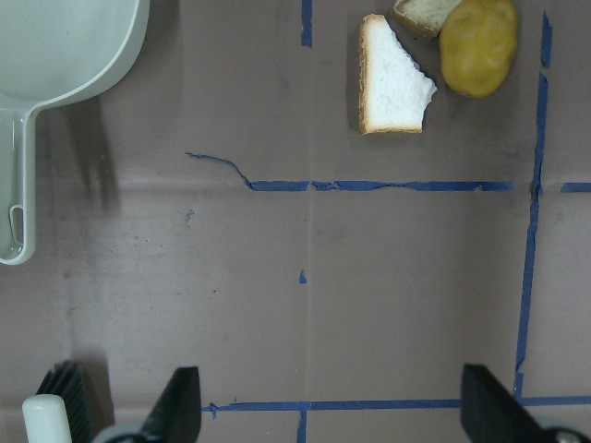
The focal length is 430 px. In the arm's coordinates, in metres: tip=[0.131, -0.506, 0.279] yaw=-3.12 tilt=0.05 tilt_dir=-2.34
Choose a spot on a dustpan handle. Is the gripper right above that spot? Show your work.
Dustpan handle: pixel (17, 124)
Spot straight below the gripper: (300, 257)
Offset right in the image ≈ -0.234 m
Offset up in the image ≈ 0.129 m
Image right, in the arm's axes = (cos(yaw), sin(yaw)) = (cos(-3.12), sin(-3.12)) = (-1.000, -0.022)
Image up, in the arm's axes = (-sin(yaw), cos(yaw)) = (0.022, -1.000)
Move = offset right × image right + offset up × image up = -0.234 × (-1.000, -0.022) + 0.129 × (0.022, -1.000) = (0.237, -0.124) m
New position = tip + move = (0.131, -0.506) + (0.237, -0.124) = (0.368, -0.630) m
Length of the move = √(0.237² + (-0.124)²) = 0.267 m
Lined up (within 0.02 m)? 0.267 ≥ 0.02, so no
